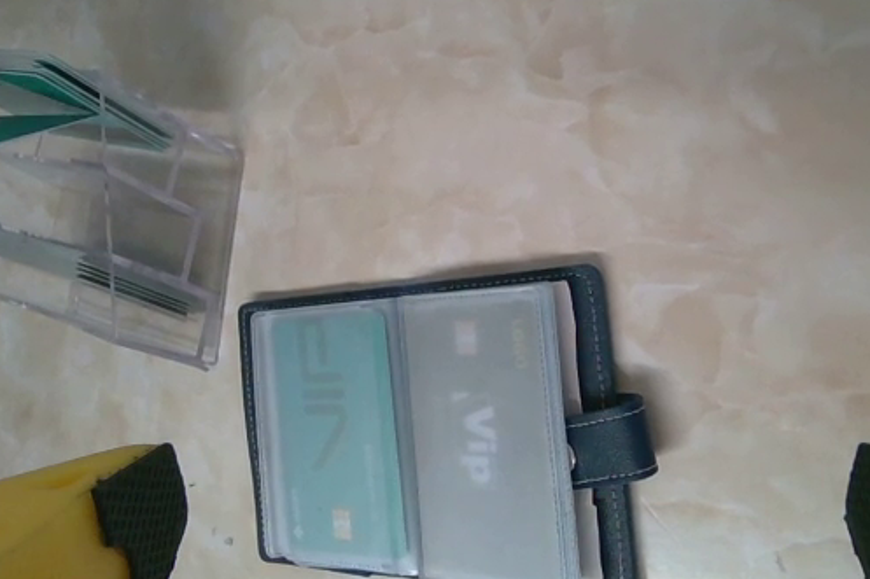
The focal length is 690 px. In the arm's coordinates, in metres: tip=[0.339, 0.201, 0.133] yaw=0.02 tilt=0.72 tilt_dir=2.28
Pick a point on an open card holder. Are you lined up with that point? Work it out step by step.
Open card holder: at (596, 319)
Going straight down, the gripper lands at: (719, 370)
Gap right in the picture: about -0.035 m
Gap up in the picture: about 0.014 m
Picture right, in the arm's axes = (cos(yaw), sin(yaw)) = (cos(0.02), sin(0.02)) = (1.000, 0.020)
Picture up, in the arm's axes = (-sin(yaw), cos(yaw)) = (-0.020, 1.000)
Move = gap right * picture right + gap up * picture up = -0.035 * (1.000, 0.020) + 0.014 * (-0.020, 1.000) = (-0.035, 0.013) m
Target = tip + move = (0.339, 0.201) + (-0.035, 0.013) = (0.304, 0.214) m
Length of the move = sqrt((-0.035)^2 + 0.013^2) = 0.037 m
Lined up (within 0.02 m)? 0.037 >= 0.02, so no
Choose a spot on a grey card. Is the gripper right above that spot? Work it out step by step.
Grey card: at (487, 445)
Going straight down, the gripper lands at: (719, 370)
Gap right in the picture: about -0.071 m
Gap up in the picture: about -0.027 m
Picture right, in the arm's axes = (cos(yaw), sin(yaw)) = (cos(0.02), sin(0.02)) = (1.000, 0.020)
Picture up, in the arm's axes = (-sin(yaw), cos(yaw)) = (-0.020, 1.000)
Move = gap right * picture right + gap up * picture up = -0.071 * (1.000, 0.020) + (-0.027) * (-0.020, 1.000) = (-0.070, -0.028) m
Target = tip + move = (0.339, 0.201) + (-0.070, -0.028) = (0.269, 0.173) m
Length of the move = sqrt((-0.070)^2 + (-0.028)^2) = 0.075 m
Lined up (within 0.02 m)? 0.075 >= 0.02, so no
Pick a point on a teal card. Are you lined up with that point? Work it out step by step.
Teal card: at (329, 427)
Going straight down, the gripper lands at: (719, 370)
Gap right in the picture: about -0.138 m
Gap up in the picture: about -0.027 m
Picture right, in the arm's axes = (cos(yaw), sin(yaw)) = (cos(0.02), sin(0.02)) = (1.000, 0.020)
Picture up, in the arm's axes = (-sin(yaw), cos(yaw)) = (-0.020, 1.000)
Move = gap right * picture right + gap up * picture up = -0.138 * (1.000, 0.020) + (-0.027) * (-0.020, 1.000) = (-0.137, -0.030) m
Target = tip + move = (0.339, 0.201) + (-0.137, -0.030) = (0.202, 0.171) m
Length of the move = sqrt((-0.137)^2 + (-0.030)^2) = 0.140 m
Lined up (within 0.02 m)? 0.140 >= 0.02, so no
